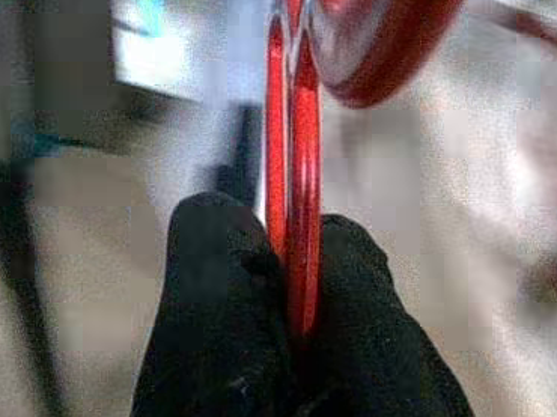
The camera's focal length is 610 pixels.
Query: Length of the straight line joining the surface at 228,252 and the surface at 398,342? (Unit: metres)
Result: 0.022 m
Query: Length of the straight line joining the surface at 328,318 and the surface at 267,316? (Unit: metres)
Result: 0.008 m
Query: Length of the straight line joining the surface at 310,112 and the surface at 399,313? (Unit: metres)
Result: 0.027 m
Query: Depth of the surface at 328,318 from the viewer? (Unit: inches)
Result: 2.8 in
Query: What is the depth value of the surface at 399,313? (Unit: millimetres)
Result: 72 mm
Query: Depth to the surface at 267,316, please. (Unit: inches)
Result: 2.6 in
